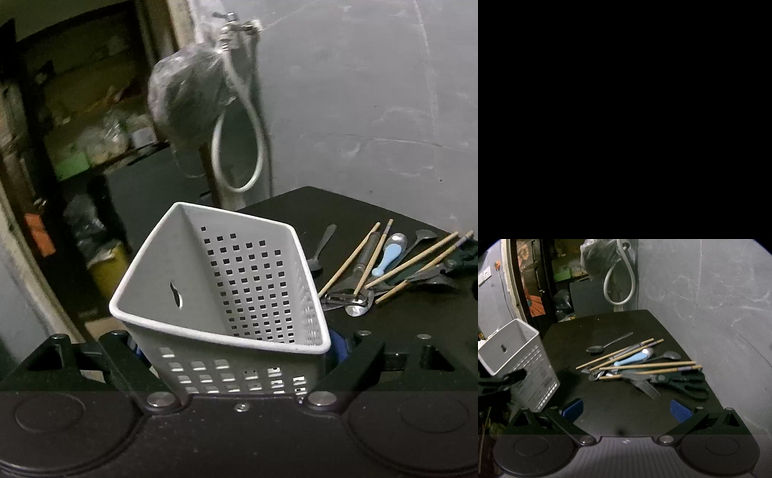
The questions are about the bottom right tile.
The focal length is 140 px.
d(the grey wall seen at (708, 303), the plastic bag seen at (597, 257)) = 604 mm
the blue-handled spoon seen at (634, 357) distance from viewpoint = 349 mm
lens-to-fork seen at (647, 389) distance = 285 mm
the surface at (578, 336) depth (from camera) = 490 mm
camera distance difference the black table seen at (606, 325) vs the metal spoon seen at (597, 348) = 129 mm
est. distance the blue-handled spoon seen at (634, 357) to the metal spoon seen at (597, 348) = 131 mm
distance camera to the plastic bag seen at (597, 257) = 520 mm
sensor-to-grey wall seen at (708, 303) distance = 239 mm
